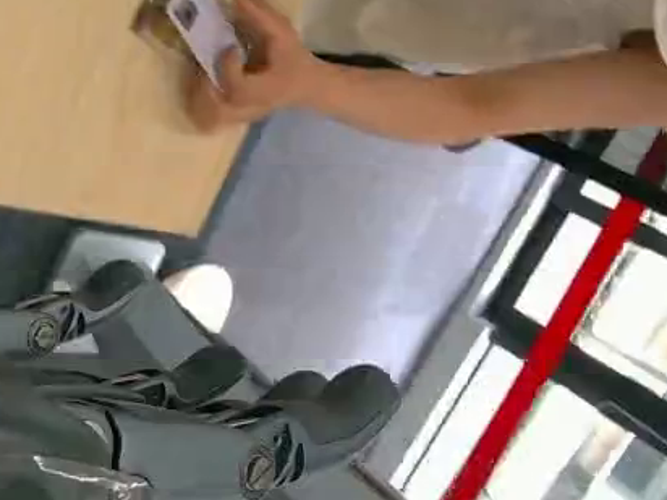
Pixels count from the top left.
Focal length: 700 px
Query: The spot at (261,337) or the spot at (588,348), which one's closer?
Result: the spot at (261,337)
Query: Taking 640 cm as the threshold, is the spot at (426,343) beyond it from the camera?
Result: no
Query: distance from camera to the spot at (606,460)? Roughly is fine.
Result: ~359 cm
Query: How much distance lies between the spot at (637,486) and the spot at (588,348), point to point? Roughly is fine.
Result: ~63 cm
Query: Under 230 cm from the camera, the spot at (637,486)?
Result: no
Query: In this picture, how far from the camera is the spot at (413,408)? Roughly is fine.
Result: ~369 cm
